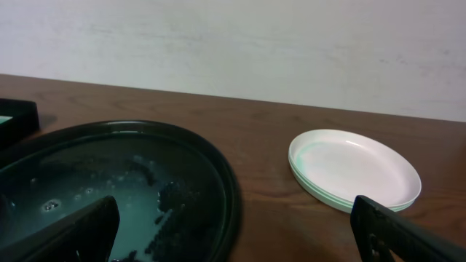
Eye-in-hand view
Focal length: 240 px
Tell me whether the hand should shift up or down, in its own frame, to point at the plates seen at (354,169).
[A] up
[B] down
B
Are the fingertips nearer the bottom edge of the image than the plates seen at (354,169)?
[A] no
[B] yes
B
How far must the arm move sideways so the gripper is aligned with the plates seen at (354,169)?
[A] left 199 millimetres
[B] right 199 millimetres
B
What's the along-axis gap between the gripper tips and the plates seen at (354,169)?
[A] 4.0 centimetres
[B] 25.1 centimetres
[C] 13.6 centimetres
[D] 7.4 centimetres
B
